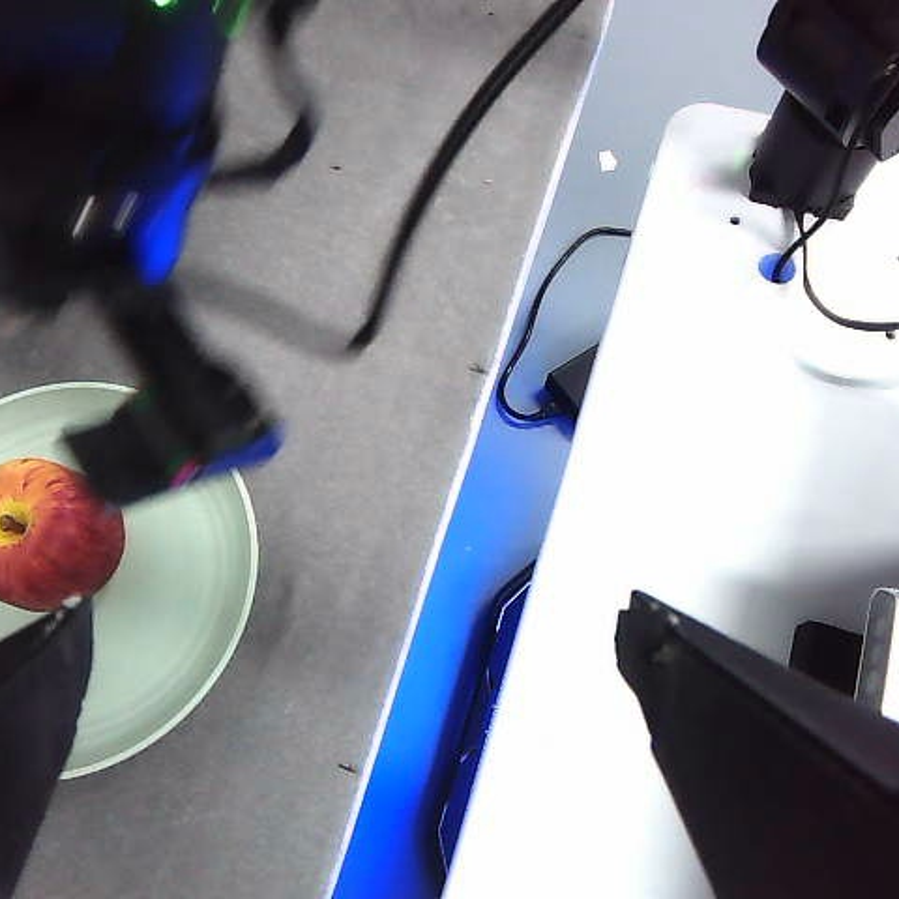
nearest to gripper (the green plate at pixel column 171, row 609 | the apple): The apple
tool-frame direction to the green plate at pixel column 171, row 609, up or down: Down
